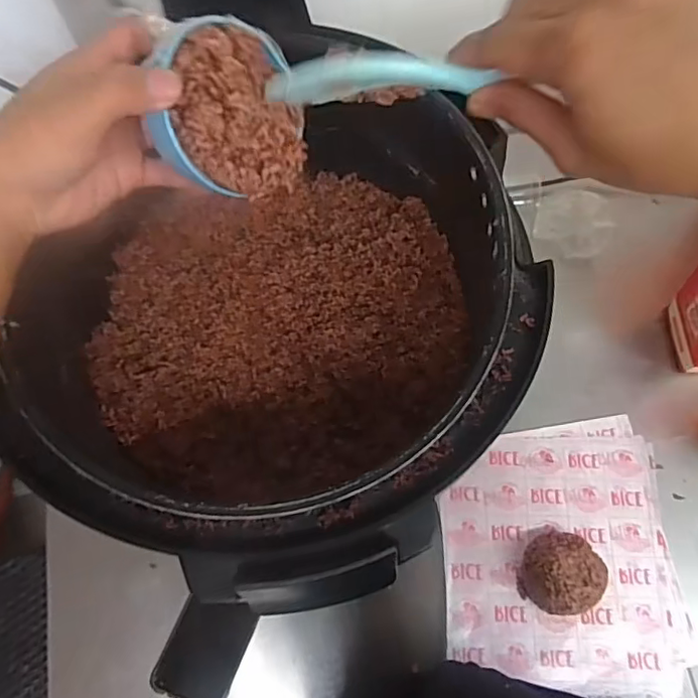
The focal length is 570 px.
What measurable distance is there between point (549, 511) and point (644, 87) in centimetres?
52.6

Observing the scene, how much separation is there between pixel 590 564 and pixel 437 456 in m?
0.320

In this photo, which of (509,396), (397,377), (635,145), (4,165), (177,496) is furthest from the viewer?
(397,377)

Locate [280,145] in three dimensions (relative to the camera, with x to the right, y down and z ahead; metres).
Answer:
(-0.039, -0.116, 0.340)

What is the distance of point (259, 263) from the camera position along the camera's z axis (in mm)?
591

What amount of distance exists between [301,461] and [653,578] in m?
0.423

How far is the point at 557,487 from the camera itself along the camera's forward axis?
650mm

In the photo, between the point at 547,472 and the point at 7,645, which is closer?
the point at 547,472

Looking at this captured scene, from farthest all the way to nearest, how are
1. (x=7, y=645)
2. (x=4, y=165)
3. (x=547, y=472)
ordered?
(x=7, y=645), (x=547, y=472), (x=4, y=165)

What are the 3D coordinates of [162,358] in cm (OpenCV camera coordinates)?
(-17.7, 1.0, 55.7)

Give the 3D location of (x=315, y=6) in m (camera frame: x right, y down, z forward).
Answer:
(-0.042, -0.448, 0.785)

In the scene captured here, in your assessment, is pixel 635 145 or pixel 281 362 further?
pixel 281 362

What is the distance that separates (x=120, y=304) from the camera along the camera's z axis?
0.573m

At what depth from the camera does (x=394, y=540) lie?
1.133 feet

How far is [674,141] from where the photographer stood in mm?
217

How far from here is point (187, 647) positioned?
57.0 centimetres

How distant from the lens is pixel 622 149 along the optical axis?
231 mm

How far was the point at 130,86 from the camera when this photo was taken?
0.291m

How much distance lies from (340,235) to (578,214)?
0.341 meters

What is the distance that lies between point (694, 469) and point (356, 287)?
2.092 ft

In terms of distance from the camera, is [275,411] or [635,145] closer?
[635,145]

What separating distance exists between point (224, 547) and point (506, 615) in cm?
39.2

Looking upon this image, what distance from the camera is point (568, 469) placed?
25.90 inches
